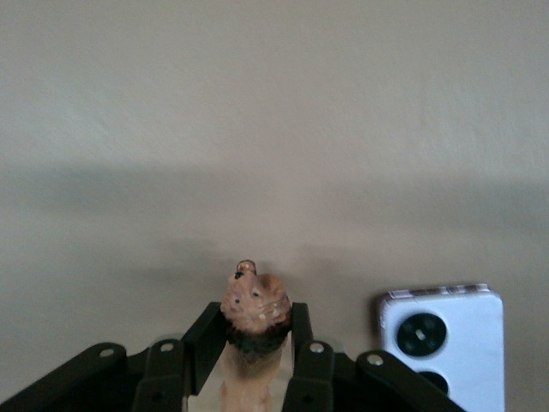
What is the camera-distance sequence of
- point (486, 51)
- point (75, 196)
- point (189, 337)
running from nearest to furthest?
point (189, 337) < point (486, 51) < point (75, 196)

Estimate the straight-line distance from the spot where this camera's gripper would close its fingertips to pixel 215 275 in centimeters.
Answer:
6.6

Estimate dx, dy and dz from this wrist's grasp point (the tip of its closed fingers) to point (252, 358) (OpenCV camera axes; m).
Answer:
(0.000, 0.002, -0.020)

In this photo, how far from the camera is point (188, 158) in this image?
210mm

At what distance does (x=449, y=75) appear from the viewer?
0.194m

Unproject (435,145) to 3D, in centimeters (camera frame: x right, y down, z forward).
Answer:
(9.6, -3.9, 20.0)

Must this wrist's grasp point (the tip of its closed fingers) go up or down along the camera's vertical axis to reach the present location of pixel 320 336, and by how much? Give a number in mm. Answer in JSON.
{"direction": "down", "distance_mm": 23}

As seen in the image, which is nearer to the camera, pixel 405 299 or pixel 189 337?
pixel 189 337

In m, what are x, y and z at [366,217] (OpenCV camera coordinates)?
(0.056, 0.005, 0.209)

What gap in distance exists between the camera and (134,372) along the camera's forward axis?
0.354 feet

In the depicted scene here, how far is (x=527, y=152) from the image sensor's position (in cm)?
19.8

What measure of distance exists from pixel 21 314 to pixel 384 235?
0.255 metres

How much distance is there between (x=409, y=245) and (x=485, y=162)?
67 millimetres

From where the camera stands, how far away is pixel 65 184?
0.712ft

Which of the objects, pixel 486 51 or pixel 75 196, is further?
pixel 75 196

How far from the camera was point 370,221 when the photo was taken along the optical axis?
0.685 ft

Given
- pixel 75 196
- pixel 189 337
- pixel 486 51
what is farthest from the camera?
pixel 75 196

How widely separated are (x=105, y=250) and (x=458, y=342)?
23.1 centimetres

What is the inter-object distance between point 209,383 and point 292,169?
158 mm

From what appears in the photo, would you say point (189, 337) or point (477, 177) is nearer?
point (189, 337)

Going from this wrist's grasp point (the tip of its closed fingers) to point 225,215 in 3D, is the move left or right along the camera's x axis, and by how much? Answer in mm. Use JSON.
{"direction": "left", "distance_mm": 23}

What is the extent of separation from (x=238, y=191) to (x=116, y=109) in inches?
3.66

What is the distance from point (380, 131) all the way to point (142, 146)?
148mm

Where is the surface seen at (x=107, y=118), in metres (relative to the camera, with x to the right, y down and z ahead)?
(-0.107, -0.058, 0.209)

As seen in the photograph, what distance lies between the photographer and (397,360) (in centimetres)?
11.1

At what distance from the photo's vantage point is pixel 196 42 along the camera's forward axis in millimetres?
199

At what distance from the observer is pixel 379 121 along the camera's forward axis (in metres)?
0.200
